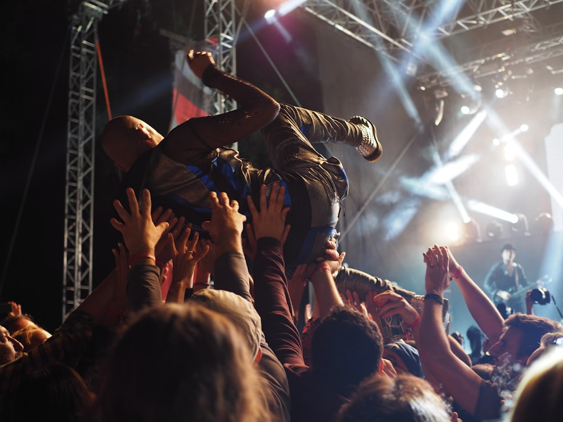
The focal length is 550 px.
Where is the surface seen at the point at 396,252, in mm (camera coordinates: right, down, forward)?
(2224, 803, 10586)

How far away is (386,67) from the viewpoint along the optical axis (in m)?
10.4

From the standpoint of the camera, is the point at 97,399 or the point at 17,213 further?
the point at 17,213

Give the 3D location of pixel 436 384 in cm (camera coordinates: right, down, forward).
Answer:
(57, 64, 201)

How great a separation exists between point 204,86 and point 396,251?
564cm

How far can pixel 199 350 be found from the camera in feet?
2.79

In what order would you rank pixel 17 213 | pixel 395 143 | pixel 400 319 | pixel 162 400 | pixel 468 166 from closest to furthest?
pixel 162 400
pixel 400 319
pixel 17 213
pixel 395 143
pixel 468 166

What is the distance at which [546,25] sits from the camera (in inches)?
367

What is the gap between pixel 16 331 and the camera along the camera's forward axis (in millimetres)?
2973

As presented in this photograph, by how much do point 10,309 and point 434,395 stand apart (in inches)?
126

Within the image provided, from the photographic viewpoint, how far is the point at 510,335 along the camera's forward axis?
2.33m

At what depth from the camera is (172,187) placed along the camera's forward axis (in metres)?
1.99

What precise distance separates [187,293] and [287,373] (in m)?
0.53

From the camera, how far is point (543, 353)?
1.97 meters

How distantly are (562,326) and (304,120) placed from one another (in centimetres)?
142

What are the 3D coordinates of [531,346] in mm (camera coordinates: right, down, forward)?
(1039, 563, 2270)

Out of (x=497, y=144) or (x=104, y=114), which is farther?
(x=497, y=144)

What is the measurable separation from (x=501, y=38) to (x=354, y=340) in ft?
31.8

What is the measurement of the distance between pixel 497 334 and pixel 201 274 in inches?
54.3

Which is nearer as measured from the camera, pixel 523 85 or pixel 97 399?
pixel 97 399

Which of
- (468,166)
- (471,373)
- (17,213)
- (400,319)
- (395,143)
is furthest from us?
(468,166)

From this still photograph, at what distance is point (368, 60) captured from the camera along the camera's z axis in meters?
10.0

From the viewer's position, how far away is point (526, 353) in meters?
2.26
